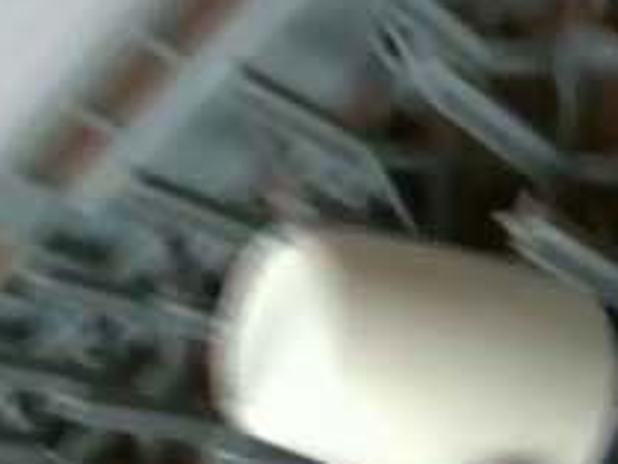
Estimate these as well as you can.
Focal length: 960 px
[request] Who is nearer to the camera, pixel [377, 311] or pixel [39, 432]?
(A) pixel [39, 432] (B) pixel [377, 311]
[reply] B
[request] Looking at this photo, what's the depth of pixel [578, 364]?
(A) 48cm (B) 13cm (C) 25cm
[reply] C
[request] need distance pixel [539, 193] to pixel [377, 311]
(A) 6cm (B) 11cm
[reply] B
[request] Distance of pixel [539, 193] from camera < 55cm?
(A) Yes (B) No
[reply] A
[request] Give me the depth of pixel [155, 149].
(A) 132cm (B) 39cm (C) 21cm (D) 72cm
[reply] B
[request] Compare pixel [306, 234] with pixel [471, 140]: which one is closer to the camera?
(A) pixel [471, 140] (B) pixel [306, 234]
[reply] B
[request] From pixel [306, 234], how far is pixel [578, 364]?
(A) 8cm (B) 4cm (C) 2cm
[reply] A
